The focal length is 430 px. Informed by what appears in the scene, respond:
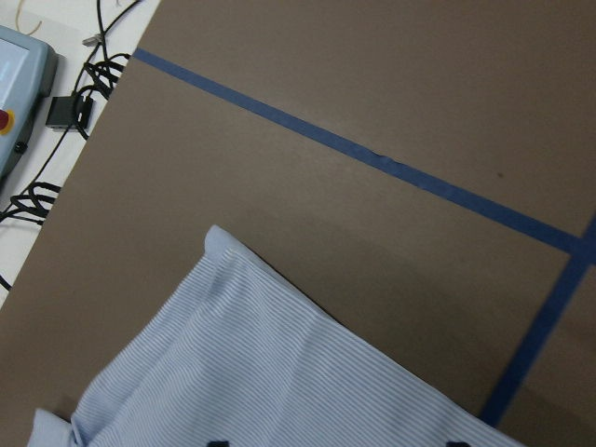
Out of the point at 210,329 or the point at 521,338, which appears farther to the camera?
the point at 210,329

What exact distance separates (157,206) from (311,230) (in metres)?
0.143

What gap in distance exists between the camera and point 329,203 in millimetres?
296

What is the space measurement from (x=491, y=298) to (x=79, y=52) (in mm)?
634

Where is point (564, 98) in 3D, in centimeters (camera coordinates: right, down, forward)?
(15.4, -7.2, 24.8)

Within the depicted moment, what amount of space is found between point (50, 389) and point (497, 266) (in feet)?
1.209

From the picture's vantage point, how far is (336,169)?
11.77 inches

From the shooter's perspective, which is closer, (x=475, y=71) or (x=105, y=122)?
(x=475, y=71)

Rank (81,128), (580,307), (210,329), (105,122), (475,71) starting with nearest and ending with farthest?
(580,307), (475,71), (210,329), (105,122), (81,128)

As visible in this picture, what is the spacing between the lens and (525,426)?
0.225 meters

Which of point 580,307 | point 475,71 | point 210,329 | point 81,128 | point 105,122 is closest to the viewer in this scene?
point 580,307

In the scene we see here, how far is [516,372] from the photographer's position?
0.232 m

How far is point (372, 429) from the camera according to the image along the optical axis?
23.3 cm

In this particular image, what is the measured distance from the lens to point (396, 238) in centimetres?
27.3

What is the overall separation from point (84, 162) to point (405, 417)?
0.354 metres

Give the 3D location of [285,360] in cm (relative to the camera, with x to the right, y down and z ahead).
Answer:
(-0.9, 8.8, 27.4)

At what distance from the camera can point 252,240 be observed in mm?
315

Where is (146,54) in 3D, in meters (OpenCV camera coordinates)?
(-0.142, -0.156, 0.401)

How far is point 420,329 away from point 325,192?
0.109 metres

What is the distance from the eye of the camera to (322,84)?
12.49 inches

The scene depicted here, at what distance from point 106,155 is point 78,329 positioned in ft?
0.514

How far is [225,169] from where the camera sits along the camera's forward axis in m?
0.338

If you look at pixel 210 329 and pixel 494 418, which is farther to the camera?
pixel 210 329
